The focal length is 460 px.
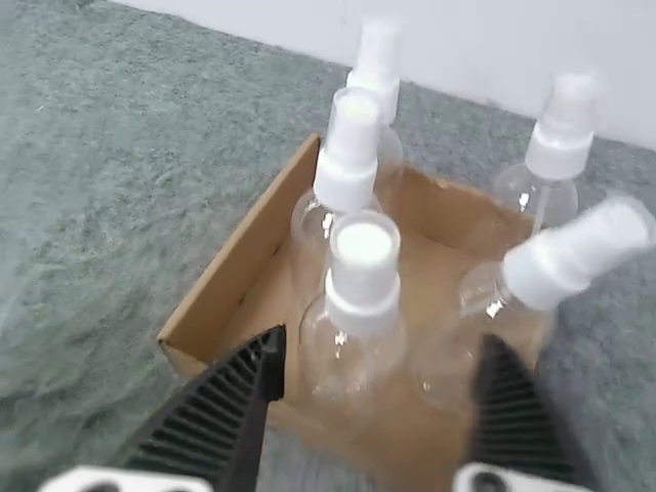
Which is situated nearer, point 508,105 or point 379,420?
point 379,420

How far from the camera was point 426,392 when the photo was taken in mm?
234

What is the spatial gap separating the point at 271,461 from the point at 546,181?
0.587 ft

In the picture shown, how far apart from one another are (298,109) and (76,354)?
220 millimetres

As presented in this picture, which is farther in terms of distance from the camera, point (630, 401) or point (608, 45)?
point (608, 45)

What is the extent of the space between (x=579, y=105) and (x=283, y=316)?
17.4cm

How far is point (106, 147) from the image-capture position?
315 millimetres

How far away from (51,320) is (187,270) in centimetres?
7.4

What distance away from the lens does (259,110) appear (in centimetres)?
34.6

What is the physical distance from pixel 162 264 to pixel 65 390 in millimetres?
80

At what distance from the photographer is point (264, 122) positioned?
339 millimetres

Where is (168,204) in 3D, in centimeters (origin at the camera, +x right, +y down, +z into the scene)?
(-10.7, -2.7, 29.4)

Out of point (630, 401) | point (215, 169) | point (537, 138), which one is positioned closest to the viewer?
point (537, 138)

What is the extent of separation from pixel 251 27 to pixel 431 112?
0.551ft

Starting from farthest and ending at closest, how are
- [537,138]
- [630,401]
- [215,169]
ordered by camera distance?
[215,169]
[630,401]
[537,138]

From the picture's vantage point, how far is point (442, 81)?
399 millimetres

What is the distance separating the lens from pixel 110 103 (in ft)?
1.106

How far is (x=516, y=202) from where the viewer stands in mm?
208

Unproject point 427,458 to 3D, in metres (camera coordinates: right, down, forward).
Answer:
(0.044, 0.102, 0.224)

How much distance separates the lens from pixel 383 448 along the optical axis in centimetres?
22.6

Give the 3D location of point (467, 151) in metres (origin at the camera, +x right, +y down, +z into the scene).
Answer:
(0.099, -0.073, 0.352)

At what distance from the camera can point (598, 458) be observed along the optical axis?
0.756 feet

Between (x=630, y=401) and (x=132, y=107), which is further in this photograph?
(x=132, y=107)
